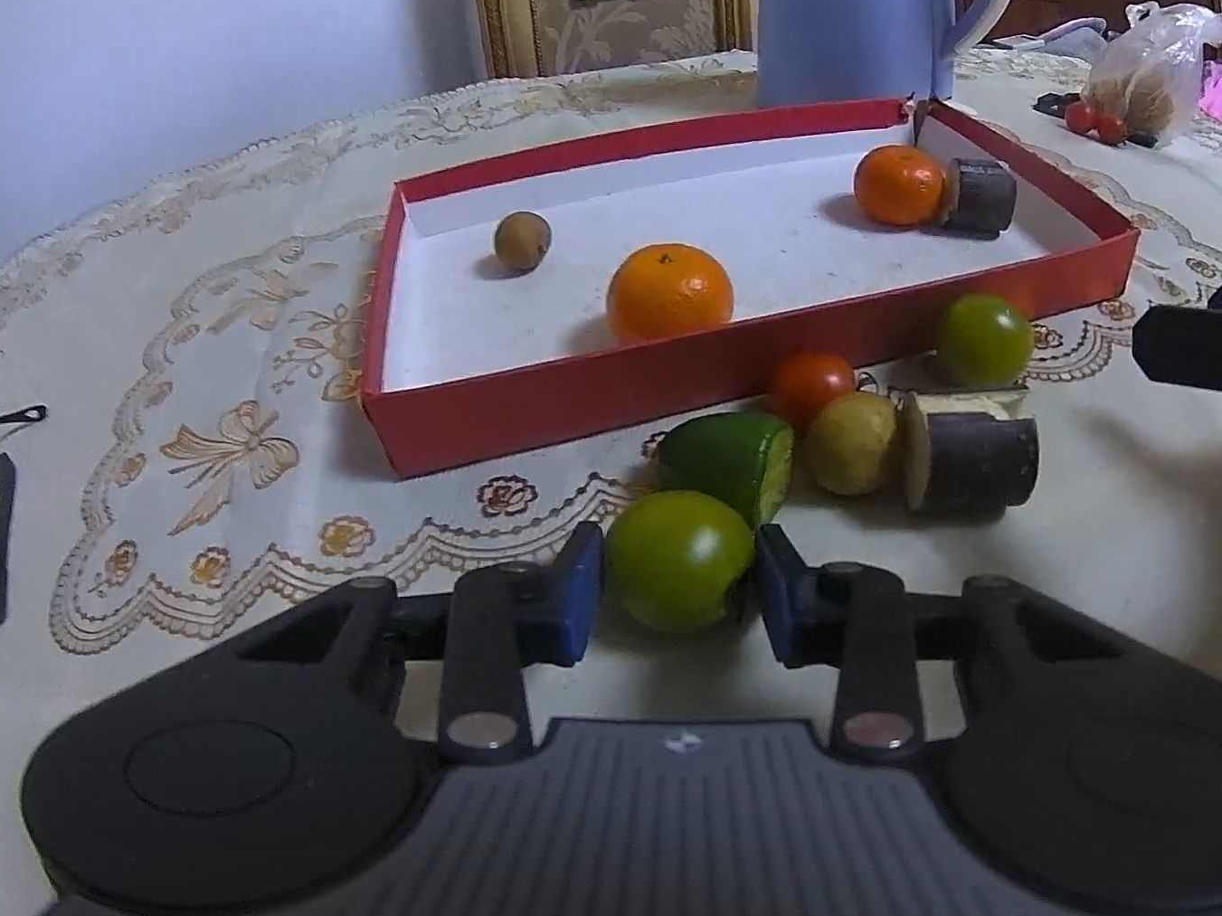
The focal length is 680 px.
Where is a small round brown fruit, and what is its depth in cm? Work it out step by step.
Location: (522, 235)
Edge pixels: (505, 266), (536, 214)
Span in the image = √((536 - 505)² + (266 - 214)²) = 61 px
Physical span ≈ 2.5 cm
Distance from the camera = focal length × physical span / span in the image = 680 × 2.5 / 61 = 27.9 cm
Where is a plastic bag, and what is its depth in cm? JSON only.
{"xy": [1145, 80], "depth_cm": 38.0}
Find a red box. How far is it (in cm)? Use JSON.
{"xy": [452, 325], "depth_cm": 25.4}
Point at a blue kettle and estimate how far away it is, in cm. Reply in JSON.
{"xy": [859, 3], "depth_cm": 37.2}
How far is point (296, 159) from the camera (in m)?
0.468
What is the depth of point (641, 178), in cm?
34.0
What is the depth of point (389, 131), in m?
0.486
